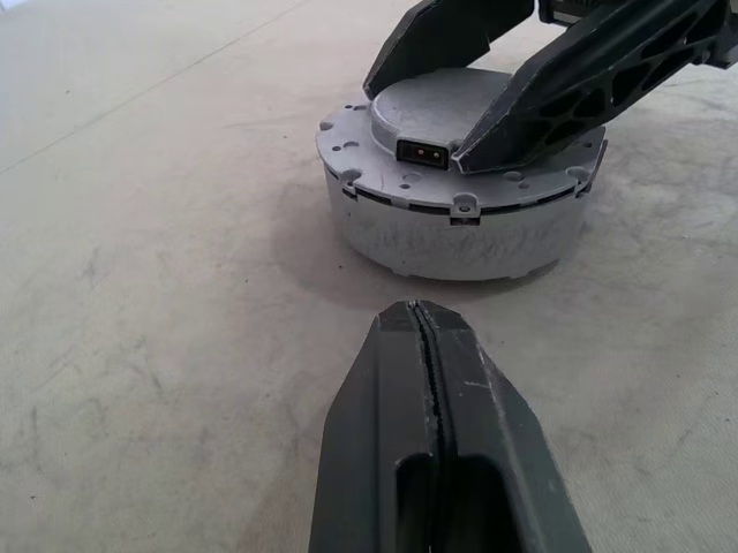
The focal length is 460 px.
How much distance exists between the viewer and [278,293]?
0.429 feet

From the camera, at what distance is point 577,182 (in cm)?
11.3

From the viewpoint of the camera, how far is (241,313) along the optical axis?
0.125 m

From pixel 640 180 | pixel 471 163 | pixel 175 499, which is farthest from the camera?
pixel 640 180

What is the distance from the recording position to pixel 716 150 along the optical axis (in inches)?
6.61

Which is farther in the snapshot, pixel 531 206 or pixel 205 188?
pixel 205 188

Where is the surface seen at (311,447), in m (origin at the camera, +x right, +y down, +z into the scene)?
(-0.012, 0.035, 0.095)

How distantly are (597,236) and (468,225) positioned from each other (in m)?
0.049

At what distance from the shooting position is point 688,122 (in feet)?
0.607

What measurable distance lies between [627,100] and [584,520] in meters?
0.098

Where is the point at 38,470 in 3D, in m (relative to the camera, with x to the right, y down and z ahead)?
(-0.070, 0.041, 0.095)

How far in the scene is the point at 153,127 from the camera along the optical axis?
0.229 metres

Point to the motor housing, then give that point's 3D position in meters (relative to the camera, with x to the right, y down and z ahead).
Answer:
(451, 225), at (0.020, -0.013, 0.113)

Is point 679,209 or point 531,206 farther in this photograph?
point 679,209

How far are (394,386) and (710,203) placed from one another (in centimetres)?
13.8

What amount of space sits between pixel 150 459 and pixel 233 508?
2.3 cm

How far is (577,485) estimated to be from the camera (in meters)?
0.083

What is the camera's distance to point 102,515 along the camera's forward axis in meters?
0.087
